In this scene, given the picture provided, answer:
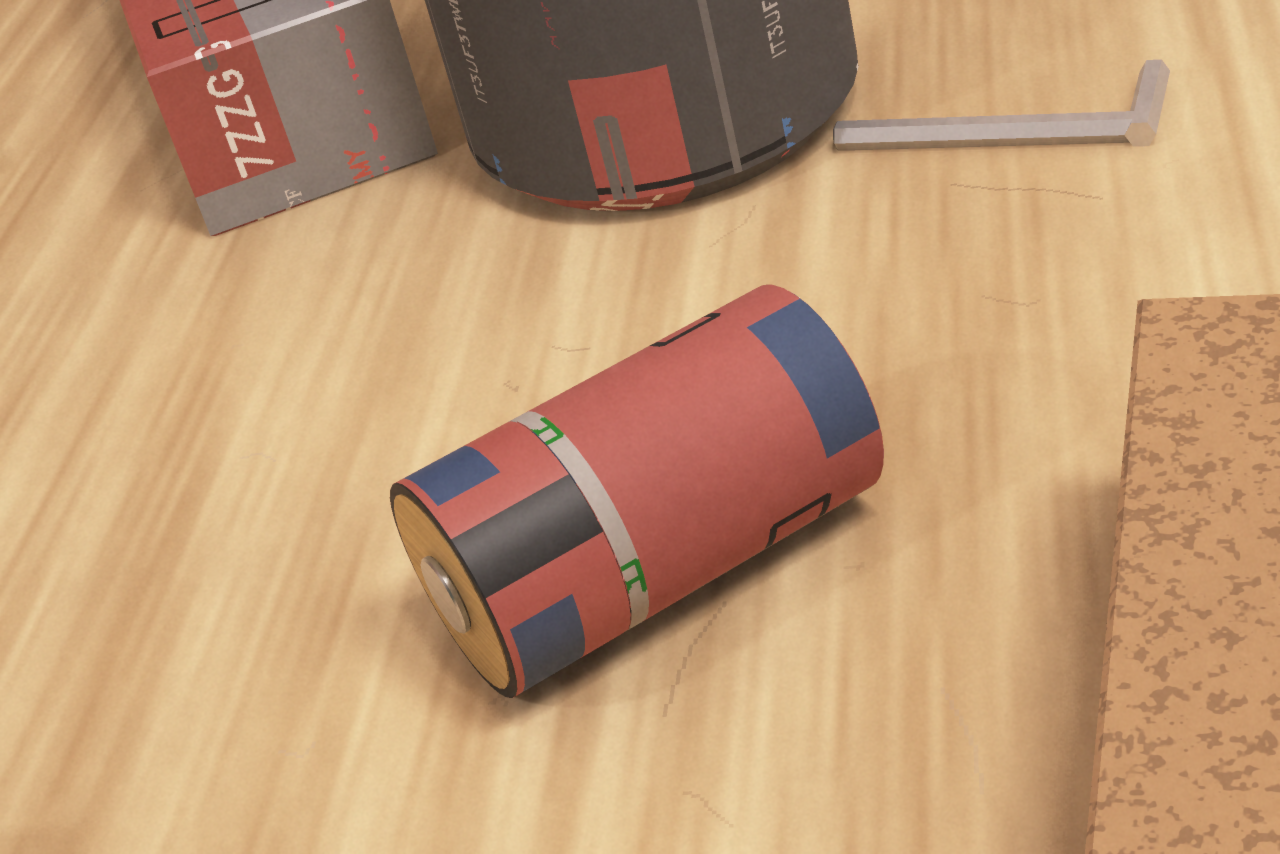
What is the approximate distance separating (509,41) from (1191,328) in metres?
0.15

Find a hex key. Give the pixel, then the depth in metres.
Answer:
[1018, 126], 0.362 metres

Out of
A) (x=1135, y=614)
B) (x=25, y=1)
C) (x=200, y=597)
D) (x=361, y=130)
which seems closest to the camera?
(x=1135, y=614)

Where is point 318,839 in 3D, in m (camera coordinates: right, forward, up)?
(-0.042, 0.266, -0.054)

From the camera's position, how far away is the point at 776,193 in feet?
1.21

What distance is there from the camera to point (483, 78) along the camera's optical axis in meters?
0.37

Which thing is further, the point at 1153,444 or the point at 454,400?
the point at 454,400

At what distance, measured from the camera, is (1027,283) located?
0.33 m

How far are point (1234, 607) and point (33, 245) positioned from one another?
0.28 meters

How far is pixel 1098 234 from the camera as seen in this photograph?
1.108 ft

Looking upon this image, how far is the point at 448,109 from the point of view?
0.42m

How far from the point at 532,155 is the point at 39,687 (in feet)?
0.43

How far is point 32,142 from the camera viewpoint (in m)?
0.46

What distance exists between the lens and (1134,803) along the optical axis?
0.20m

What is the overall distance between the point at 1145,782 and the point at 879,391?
127 mm

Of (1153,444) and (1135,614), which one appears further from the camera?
(1153,444)

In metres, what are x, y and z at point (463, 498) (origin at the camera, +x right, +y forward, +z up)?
(-0.023, 0.263, -0.009)

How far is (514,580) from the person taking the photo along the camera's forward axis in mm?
260
